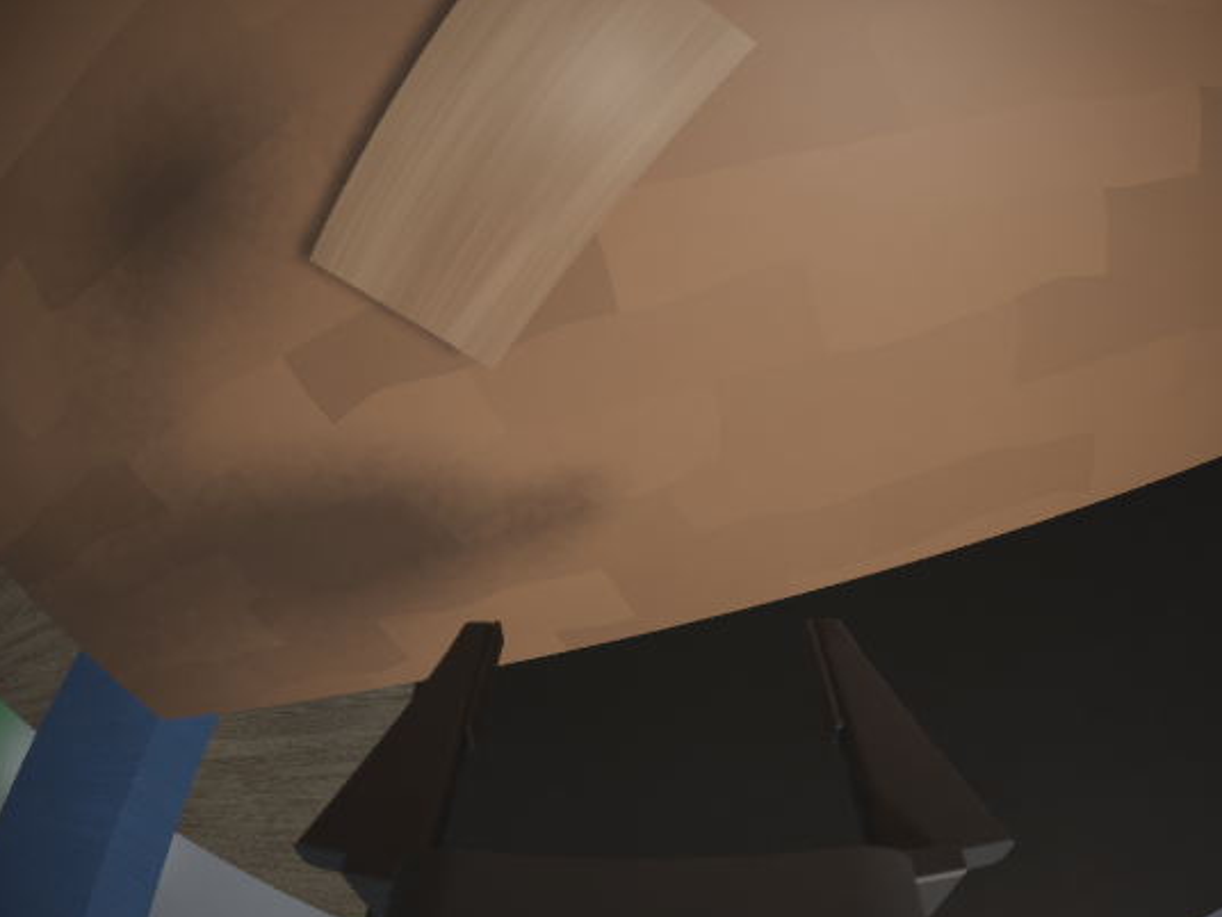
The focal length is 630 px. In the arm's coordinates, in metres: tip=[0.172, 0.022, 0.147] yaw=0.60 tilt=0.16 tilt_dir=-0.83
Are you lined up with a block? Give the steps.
Block: pixel (520, 140)
Spot straight below the gripper: (643, 395)
Gap right in the picture: about -0.029 m
Gap up in the picture: about 0.090 m
Picture right, in the arm's axes = (cos(yaw), sin(yaw)) = (cos(0.60), sin(0.60)) = (0.825, 0.565)
Picture up, in the arm's axes = (-sin(yaw), cos(yaw)) = (-0.565, 0.825)
Move = gap right * picture right + gap up * picture up = -0.029 * (0.825, 0.565) + 0.090 * (-0.565, 0.825) = (-0.075, 0.058) m
Goal = tip + move = (0.172, 0.022) + (-0.075, 0.058) = (0.097, 0.080) m
Distance to move = sqrt((-0.075)^2 + 0.058^2) = 0.095 m
Lined up (within 0.02 m)? 0.095 >= 0.02, so no
